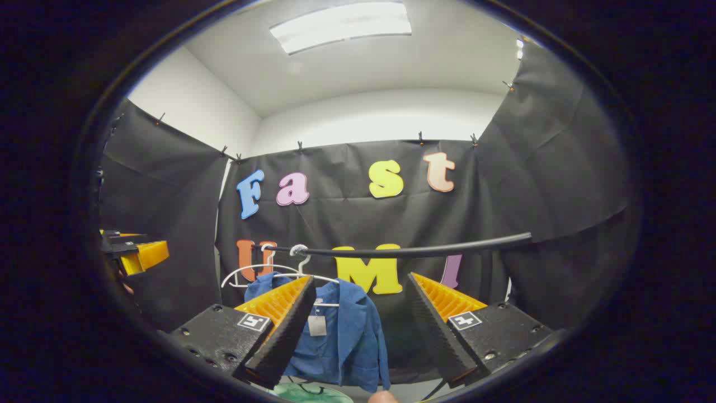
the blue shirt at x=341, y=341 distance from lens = 30.6 centimeters
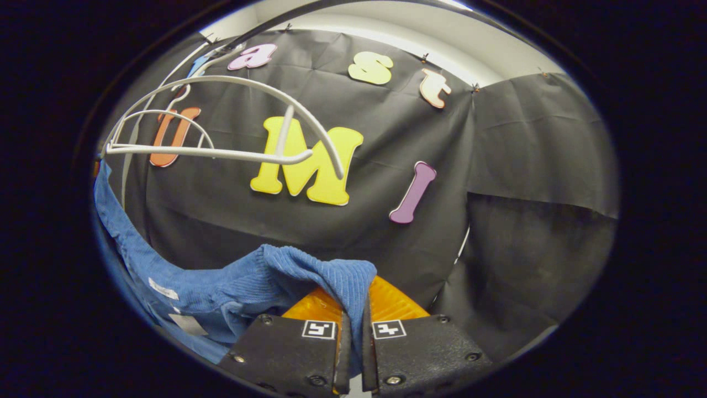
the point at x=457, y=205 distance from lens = 75.4 centimeters
